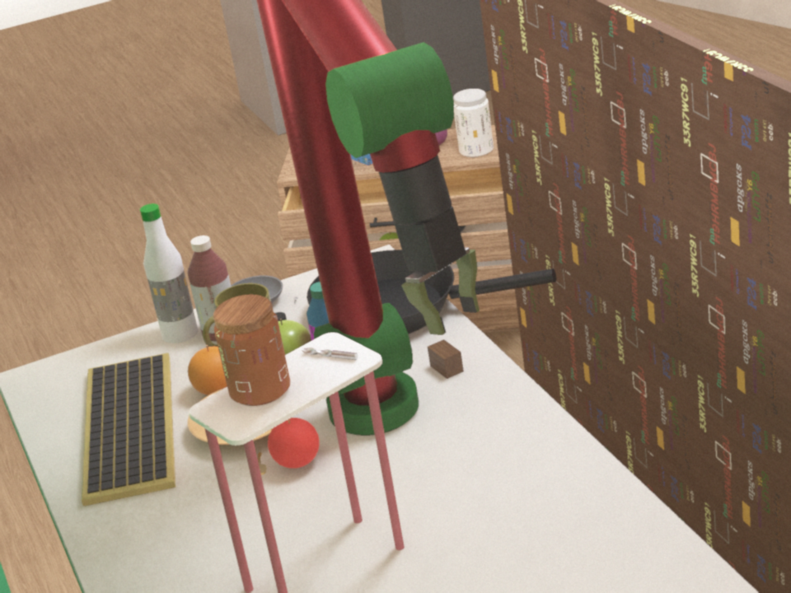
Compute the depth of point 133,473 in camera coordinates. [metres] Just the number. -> 2.2
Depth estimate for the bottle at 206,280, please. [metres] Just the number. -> 2.4
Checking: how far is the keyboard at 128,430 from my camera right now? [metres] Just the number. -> 2.3
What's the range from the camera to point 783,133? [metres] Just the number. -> 1.9
